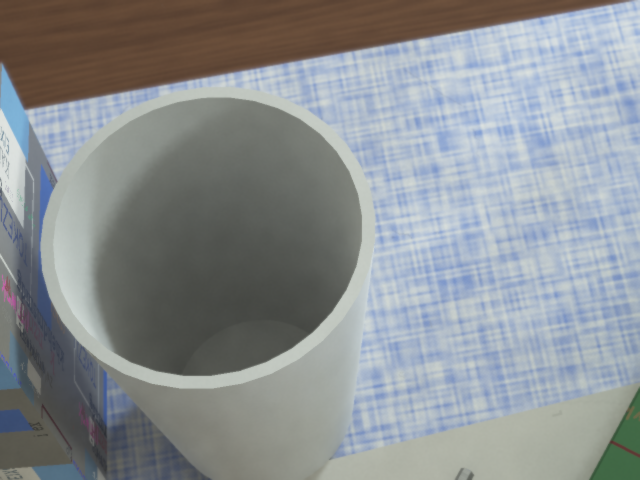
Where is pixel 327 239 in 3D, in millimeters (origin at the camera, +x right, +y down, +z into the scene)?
(2, 0, 415)

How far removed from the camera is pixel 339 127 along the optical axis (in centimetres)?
50.9

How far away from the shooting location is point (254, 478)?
1.446 feet

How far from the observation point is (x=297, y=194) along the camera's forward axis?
1.345ft

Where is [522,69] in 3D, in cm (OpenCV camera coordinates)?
(6.5, -5.4, 51.4)

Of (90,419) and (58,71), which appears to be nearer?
(90,419)

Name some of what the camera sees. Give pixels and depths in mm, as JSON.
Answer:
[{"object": "cup", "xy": [220, 274], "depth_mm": 451}]

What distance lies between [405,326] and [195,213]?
3.37 inches

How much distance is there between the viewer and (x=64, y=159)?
1.680 ft

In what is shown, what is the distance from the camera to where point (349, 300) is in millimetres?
358

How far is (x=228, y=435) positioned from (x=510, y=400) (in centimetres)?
10.5

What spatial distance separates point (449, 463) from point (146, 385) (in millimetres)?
128

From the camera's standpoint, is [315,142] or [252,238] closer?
[315,142]

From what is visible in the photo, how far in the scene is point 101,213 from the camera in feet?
1.298

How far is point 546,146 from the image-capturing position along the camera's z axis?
50.1cm

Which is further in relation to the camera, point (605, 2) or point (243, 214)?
point (605, 2)

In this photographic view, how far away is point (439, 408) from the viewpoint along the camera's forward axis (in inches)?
18.32

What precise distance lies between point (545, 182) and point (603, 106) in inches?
1.29
